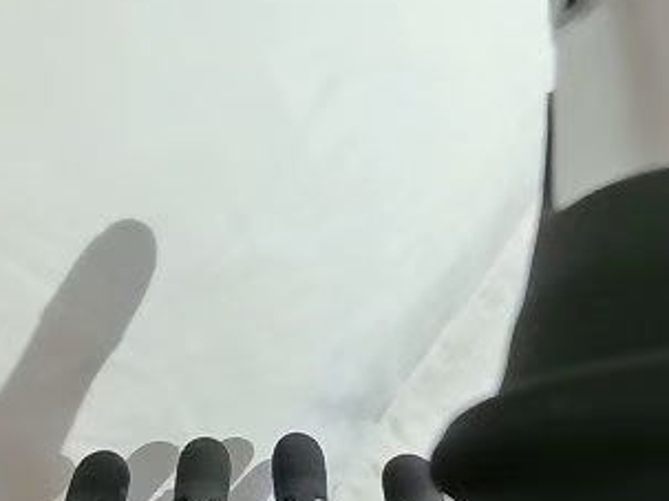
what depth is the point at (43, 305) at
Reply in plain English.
The depth is 198 millimeters.
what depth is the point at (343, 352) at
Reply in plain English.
The depth is 230 millimeters.
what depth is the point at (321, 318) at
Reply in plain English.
The depth is 227 millimeters.
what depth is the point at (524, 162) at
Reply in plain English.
The depth is 252 millimeters.
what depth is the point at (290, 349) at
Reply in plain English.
The depth is 222 millimeters.
